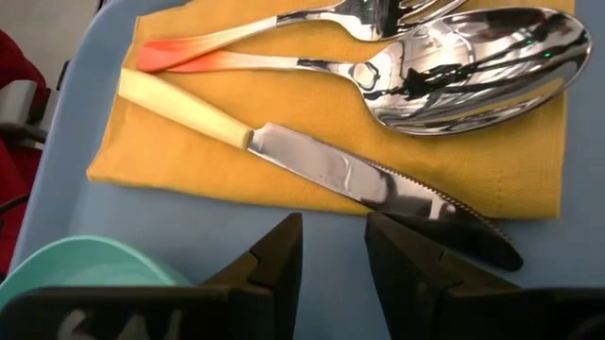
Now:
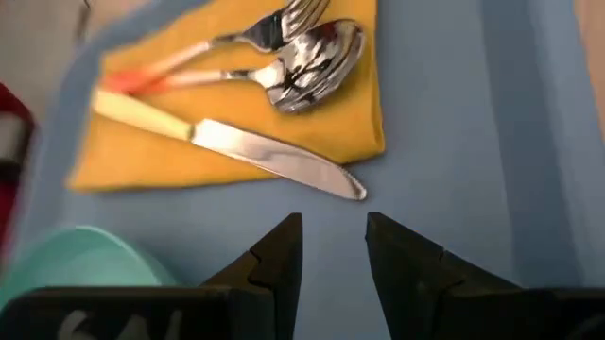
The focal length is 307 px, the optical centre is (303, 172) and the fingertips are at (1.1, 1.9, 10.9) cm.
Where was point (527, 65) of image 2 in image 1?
out of view
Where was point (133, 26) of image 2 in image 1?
out of view
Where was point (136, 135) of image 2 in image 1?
[174, 127]
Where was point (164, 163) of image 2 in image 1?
[209, 170]
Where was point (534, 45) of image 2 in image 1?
out of view
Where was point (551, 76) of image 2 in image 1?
out of view
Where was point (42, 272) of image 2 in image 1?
[44, 277]
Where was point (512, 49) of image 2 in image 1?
out of view
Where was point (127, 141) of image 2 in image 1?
[160, 133]
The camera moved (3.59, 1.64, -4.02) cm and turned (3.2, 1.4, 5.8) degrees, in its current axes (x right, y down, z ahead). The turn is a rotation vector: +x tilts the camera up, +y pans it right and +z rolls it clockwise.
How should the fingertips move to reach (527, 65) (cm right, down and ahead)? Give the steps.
Match in image 1: out of view, so can't triangulate
Depth ≈ 10.0 cm
Right of the camera = (x - centre x) * depth / focal length = (527 - 303) * 10.0 / 307 = 7.3 cm
Down from the camera = (y - centre y) * depth / focal length = (65 - 172) * 10.0 / 307 = -3.5 cm
Offset = (right, down, depth) - fingertips = (7.3, -3.5, 10.0) - (1.1, 1.9, 10.9) = (6.2, -5.4, -0.9) cm
If I closed now, would that point be between the fingertips? no
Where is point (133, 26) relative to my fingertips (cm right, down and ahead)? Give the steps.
Match in image 1: out of view, so can't triangulate
Depth ≈ 23.4 cm
Right of the camera ≈ -13.1 cm
Down from the camera ≈ -11.3 cm
Offset = (right, down, depth) - fingertips = (-13.1, -11.3, 23.4) - (1.1, 1.9, 10.9) = (-14.2, -13.2, 12.5) cm
If I closed now, would that point be between the fingertips? no
